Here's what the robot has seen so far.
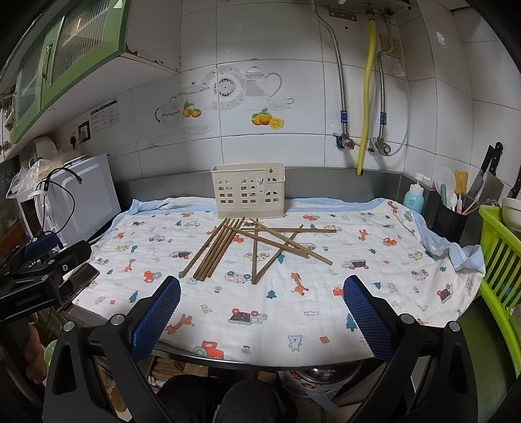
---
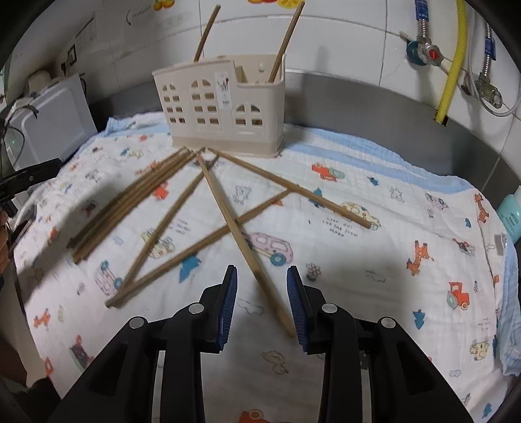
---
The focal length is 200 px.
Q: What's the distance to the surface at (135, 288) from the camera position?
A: 14.8 centimetres
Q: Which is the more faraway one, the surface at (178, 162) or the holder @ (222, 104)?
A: the surface at (178, 162)
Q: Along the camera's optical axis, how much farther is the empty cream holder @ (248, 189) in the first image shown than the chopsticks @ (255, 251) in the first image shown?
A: 9.7 centimetres
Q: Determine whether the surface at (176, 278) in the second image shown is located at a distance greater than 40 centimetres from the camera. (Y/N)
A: N
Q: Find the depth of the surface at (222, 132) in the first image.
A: 58.5 centimetres
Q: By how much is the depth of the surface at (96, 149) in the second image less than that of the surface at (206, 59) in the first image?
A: 9.5 centimetres
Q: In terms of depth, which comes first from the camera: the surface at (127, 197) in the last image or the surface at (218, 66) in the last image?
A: the surface at (218, 66) in the last image
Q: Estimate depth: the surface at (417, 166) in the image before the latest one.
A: 50.3 centimetres
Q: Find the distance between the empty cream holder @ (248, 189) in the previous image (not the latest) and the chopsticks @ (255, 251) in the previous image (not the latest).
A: 17.8 centimetres
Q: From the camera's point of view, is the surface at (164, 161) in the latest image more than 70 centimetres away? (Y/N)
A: N
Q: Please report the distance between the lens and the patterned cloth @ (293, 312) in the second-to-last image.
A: 28.6 centimetres
